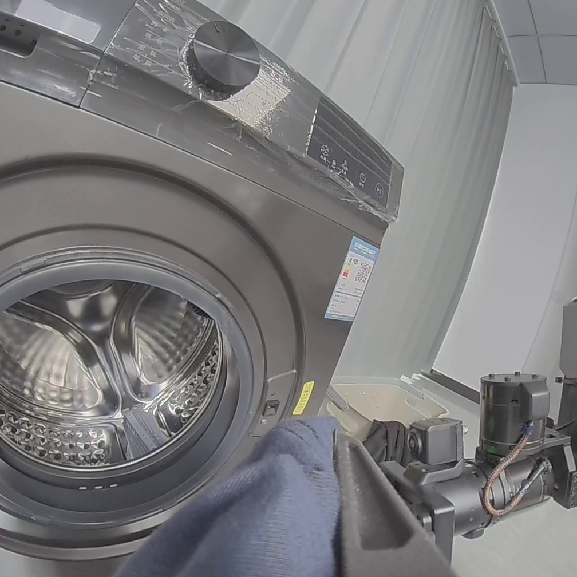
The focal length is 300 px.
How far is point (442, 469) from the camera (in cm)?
18.4
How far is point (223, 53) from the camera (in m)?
0.18
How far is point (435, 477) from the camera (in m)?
0.18
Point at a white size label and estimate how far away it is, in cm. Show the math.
Position in the image: (359, 261)
Opposite edges: (338, 319), (366, 242)
Span in pixels = √((366 − 338)² + (319 − 242)²) = 82 px
Physical span ≈ 10.9 cm
Distance = focal length × physical span ÷ span in pixels = 300 × 10.9 ÷ 82 = 39.9 cm
